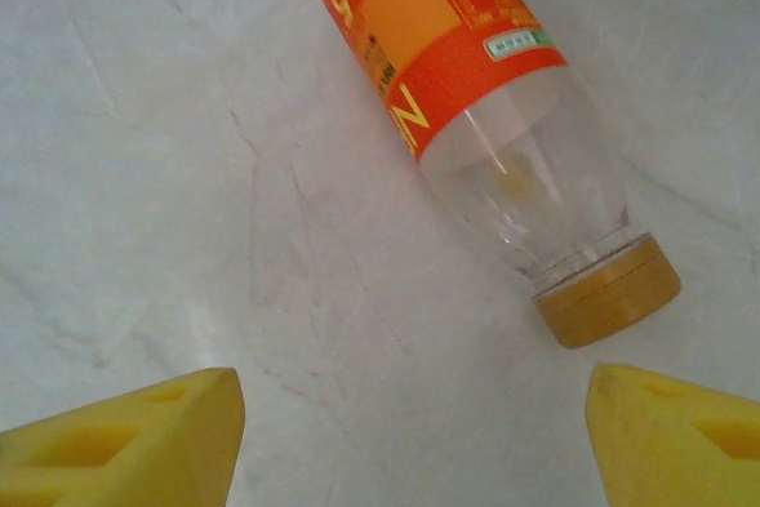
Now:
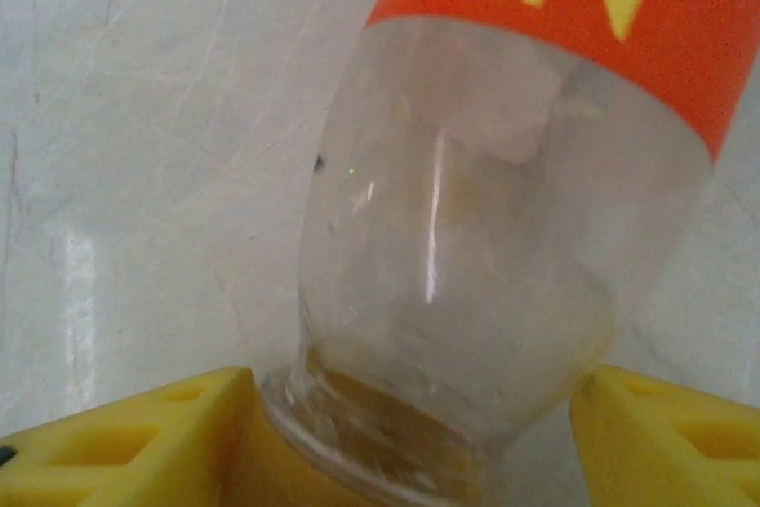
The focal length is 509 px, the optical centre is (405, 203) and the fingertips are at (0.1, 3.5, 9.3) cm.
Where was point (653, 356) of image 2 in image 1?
[675, 196]
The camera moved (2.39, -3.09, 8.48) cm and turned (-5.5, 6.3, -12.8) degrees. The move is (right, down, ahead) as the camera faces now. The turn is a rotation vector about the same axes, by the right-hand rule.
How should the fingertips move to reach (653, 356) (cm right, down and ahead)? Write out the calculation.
In image 1: (675, 196)
Lens distortion: small
Without the rotation = (675, 196) rotated by (5.5, -6.3, 12.8) degrees = (608, 200)
Disparity in y = 200 - 356 = -156 px
Pixels from centre = 200 - 203 = -3 px
Depth = (focal length · move down - pixels from centre · move ahead) / disparity = (509 · (-3.09) - (-3) · 8.48) / (-156) = (-1572.81 - (-25.44)) / (-156) = -1547.37 / (-156) = 9.9 cm
Right of the camera = (x - centre x) · depth / focal length = (653 - 405) · 9.9 / 509 = 4.8 cm
Down from the camera = (y - centre y) · depth / focal length = (356 - 203) · 9.9 / 509 = 3.0 cm
Offset = (right, down, depth) - fingertips = (4.8, 3.0, 9.9) - (0.1, 3.5, 9.3) = (4.7, -0.5, 0.6) cm
Between the fingers? maybe
